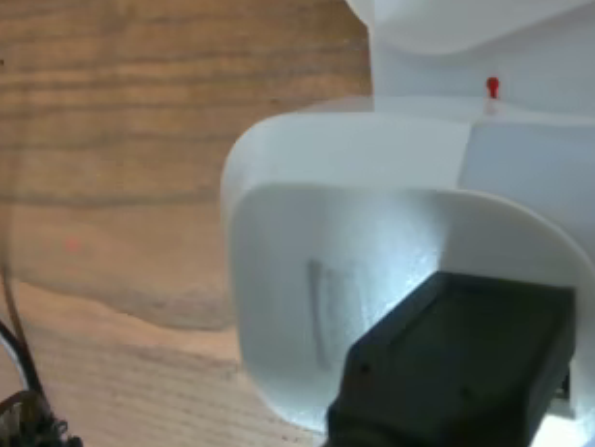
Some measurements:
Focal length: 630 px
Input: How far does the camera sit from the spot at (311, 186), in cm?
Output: 8.0
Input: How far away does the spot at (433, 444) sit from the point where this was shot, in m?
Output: 0.045
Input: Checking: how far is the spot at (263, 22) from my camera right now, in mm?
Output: 140
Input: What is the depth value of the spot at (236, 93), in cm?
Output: 15.0
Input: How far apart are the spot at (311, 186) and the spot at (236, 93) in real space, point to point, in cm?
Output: 7.6
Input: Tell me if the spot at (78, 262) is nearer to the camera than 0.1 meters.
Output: no
